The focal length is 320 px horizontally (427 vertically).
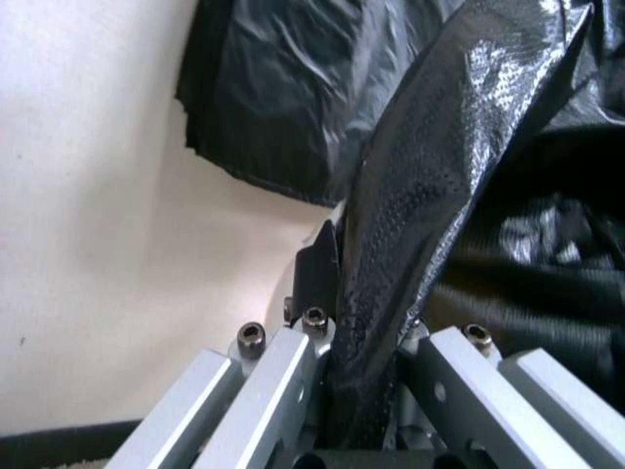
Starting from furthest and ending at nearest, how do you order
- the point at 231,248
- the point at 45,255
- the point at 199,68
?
1. the point at 231,248
2. the point at 45,255
3. the point at 199,68

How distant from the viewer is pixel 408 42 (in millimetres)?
292

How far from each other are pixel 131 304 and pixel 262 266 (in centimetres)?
15.6

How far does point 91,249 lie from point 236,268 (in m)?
0.154

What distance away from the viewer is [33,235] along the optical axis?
27.6 centimetres

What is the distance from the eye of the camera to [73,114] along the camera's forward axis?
0.250 m

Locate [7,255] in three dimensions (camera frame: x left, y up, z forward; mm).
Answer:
(267, -14, 274)

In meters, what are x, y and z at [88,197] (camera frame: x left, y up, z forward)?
(0.202, 0.025, 0.283)

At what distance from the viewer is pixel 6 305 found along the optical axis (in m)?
0.293

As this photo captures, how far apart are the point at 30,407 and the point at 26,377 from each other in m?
0.040

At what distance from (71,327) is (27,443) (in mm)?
145

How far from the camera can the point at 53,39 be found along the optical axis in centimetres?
22.4

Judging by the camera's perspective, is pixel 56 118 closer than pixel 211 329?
Yes

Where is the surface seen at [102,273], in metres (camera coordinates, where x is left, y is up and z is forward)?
(0.216, -0.030, 0.322)

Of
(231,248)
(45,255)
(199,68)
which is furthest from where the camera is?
(231,248)

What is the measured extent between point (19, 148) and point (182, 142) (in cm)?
11.9

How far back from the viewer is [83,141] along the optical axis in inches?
10.28

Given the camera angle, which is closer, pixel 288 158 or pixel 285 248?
pixel 288 158

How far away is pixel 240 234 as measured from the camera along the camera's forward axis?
1.254 ft

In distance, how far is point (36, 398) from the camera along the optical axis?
1.160 feet

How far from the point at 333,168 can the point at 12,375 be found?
36.7 centimetres

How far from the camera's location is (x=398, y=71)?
0.297 metres

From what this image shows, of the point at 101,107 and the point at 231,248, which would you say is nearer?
the point at 101,107
